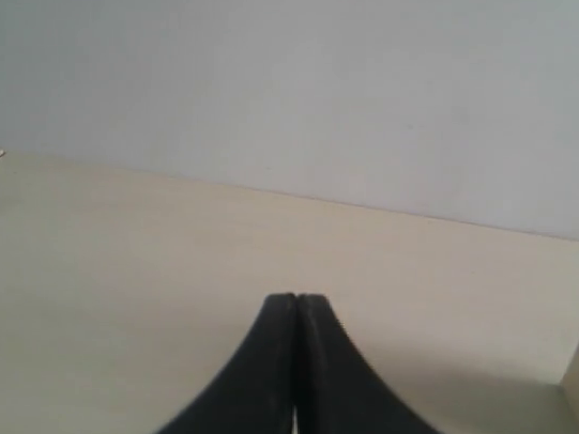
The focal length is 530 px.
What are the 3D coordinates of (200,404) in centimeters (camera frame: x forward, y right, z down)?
(7.5, -1.2, 2.6)

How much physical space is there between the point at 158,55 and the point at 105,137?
133mm

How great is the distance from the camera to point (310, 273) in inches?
22.02

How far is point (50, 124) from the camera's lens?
670 mm

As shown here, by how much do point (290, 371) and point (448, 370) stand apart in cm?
41.4

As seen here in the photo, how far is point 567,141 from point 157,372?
1.819ft

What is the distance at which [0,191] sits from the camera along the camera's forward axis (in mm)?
602

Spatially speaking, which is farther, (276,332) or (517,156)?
(517,156)

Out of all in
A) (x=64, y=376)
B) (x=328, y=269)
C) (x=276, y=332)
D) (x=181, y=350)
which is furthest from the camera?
(x=328, y=269)

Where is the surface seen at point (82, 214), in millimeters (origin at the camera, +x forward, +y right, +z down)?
(587, -228, -3)

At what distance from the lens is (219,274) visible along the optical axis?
531 millimetres

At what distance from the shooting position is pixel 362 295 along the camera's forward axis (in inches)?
21.18

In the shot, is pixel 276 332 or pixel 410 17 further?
pixel 410 17

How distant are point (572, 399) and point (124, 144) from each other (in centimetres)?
56.0

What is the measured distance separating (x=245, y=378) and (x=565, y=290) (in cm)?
62.5

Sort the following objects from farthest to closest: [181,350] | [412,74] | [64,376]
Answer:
[412,74] > [181,350] > [64,376]

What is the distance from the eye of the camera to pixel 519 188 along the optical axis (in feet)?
2.269

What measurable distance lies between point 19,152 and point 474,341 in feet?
1.956

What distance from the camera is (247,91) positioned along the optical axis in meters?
0.637

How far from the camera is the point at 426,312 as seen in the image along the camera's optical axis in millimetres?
533

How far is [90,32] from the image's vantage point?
0.609 m

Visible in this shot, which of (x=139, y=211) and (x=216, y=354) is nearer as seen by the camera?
(x=216, y=354)

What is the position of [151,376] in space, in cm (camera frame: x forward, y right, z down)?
(40.4, -10.3, 11.9)
